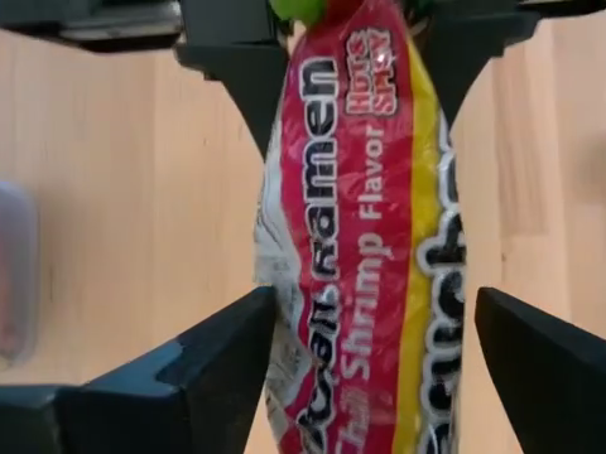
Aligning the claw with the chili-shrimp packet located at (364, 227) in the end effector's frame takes 4mm to the left and 25mm up.
